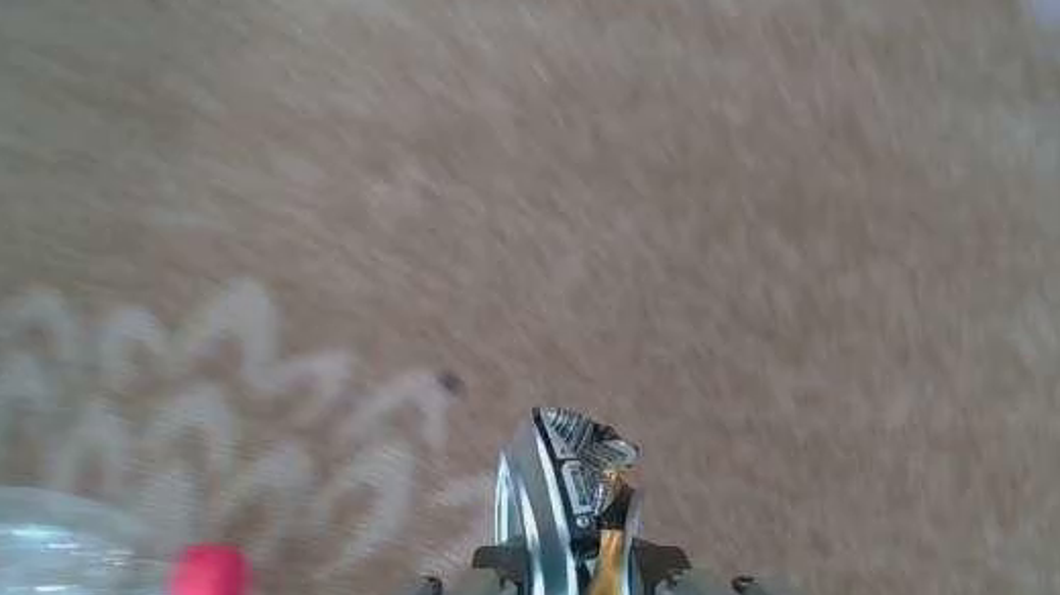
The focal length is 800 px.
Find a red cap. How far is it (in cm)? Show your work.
Location: (208, 579)
Opposite edges: (170, 587), (245, 587)
Apparent size = 245 − 170 = 75 px
Real size ≈ 2.6 cm
Depth = focal length × real size ÷ apparent size = 800 × 2.6 ÷ 75 = 27.7 cm
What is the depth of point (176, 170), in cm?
39.6
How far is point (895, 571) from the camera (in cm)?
32.7
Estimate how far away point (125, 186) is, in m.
0.394
